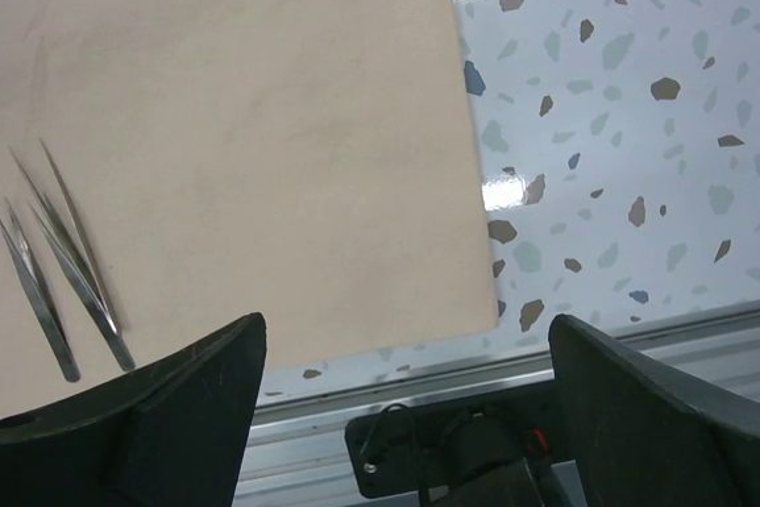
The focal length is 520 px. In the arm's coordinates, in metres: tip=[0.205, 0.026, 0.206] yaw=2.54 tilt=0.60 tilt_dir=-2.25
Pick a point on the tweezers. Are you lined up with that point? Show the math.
Tweezers: pixel (28, 269)
Spot straight below the gripper: (394, 209)
Offset right in the picture ≈ -0.239 m
Offset up in the picture ≈ -0.038 m
Picture right, in the arm's axes = (cos(yaw), sin(yaw)) = (cos(2.54), sin(2.54)) = (-0.824, 0.566)
Picture up, in the arm's axes = (-sin(yaw), cos(yaw)) = (-0.566, -0.824)
Move = offset right * picture right + offset up * picture up = -0.239 * (-0.824, 0.566) + (-0.038) * (-0.566, -0.824) = (0.218, -0.104) m
Goal = tip + move = (0.205, 0.026) + (0.218, -0.104) = (0.423, -0.078) m
Length of the move = sqrt(0.218^2 + (-0.104)^2) = 0.242 m
Lined up (within 0.02 m)? 0.242 >= 0.02, so no
